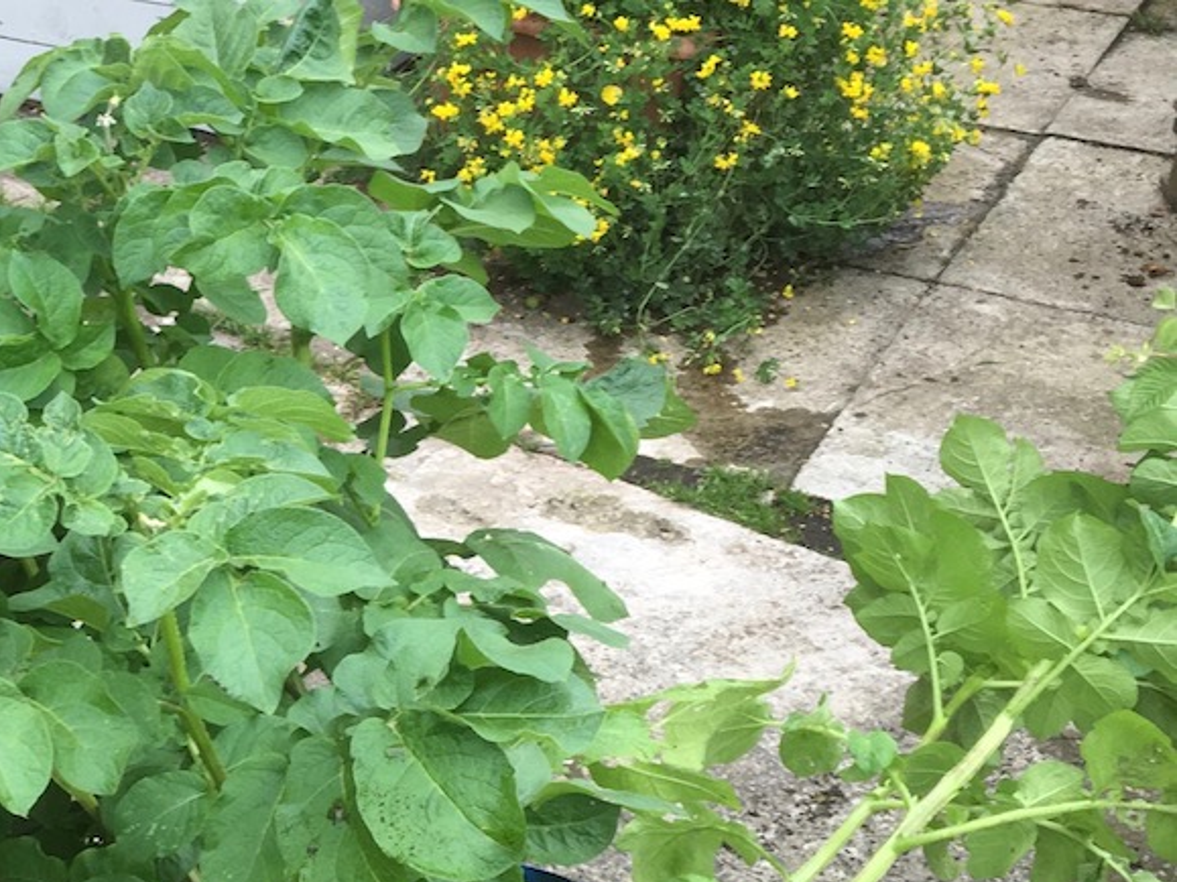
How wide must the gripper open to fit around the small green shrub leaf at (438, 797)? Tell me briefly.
About 0.06 m.
